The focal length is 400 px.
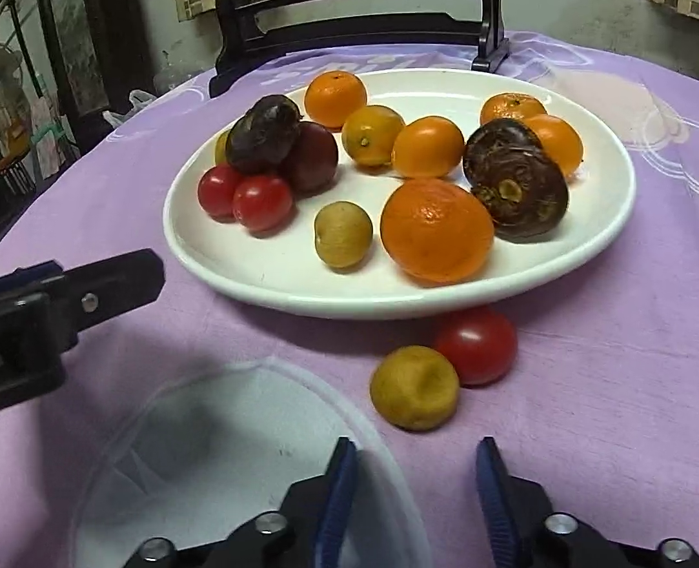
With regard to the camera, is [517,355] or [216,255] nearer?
[517,355]

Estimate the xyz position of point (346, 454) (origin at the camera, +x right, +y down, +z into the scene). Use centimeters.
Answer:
(-0.2, 4.9, 10.8)

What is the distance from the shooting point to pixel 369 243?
6.55 inches

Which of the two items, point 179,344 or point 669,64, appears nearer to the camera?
point 179,344

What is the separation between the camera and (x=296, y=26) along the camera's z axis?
447 mm

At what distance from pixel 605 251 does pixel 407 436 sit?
0.433 feet

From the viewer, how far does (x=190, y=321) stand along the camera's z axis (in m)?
0.184

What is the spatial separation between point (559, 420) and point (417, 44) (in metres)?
0.470

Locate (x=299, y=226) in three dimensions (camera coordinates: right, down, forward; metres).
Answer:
(-0.026, -0.030, 0.204)

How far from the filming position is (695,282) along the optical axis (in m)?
0.139

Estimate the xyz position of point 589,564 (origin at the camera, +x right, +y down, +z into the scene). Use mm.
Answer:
(43, 51, 50)

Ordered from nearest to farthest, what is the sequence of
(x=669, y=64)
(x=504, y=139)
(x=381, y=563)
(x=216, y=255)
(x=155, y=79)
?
(x=381, y=563) → (x=504, y=139) → (x=216, y=255) → (x=669, y=64) → (x=155, y=79)

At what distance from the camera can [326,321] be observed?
16.6 centimetres

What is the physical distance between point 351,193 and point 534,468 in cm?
16.5

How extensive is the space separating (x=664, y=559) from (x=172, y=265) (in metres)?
0.247

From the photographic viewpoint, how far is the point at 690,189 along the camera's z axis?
0.594ft

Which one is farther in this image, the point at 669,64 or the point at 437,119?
the point at 669,64

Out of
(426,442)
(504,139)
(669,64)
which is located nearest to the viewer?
(426,442)

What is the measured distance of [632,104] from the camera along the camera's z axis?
0.860ft

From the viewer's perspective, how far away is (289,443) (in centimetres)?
13.3

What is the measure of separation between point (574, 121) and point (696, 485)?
0.216 meters

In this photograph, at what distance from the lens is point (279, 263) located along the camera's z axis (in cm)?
18.6

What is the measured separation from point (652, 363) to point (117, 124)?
4.642 feet
